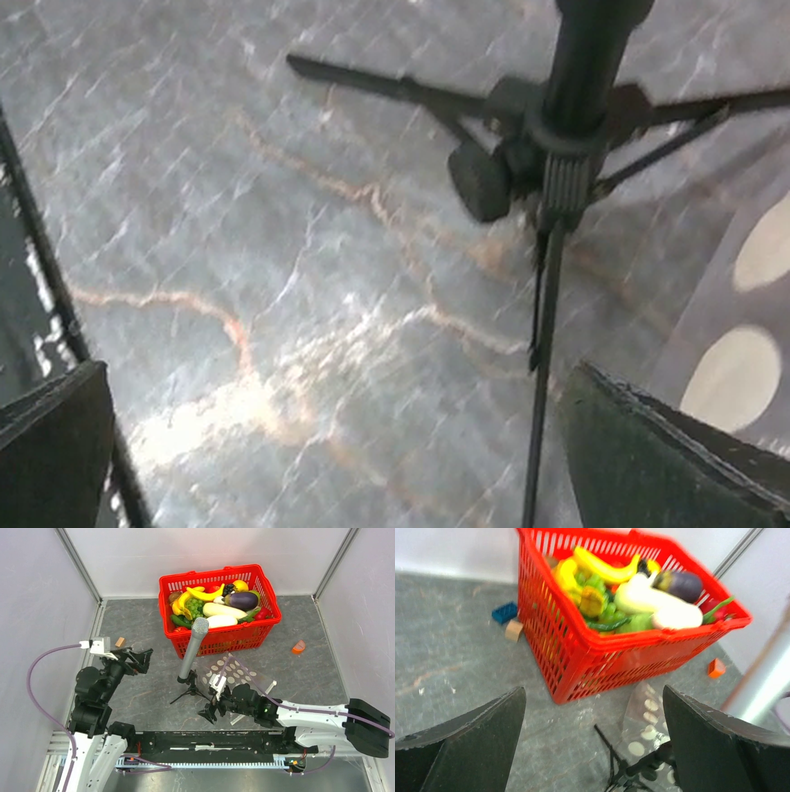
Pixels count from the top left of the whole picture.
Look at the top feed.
Question: What's the forward offset of the small black tripod @ column 566, row 124 from the fingertips along the tool axis? Answer in a sentence.
Answer: It's 6.7 centimetres.

Question: Please check if the fingers are aligned to the small black tripod @ column 566, row 124 within 3 centimetres. Reply YES or NO.
Answer: NO.

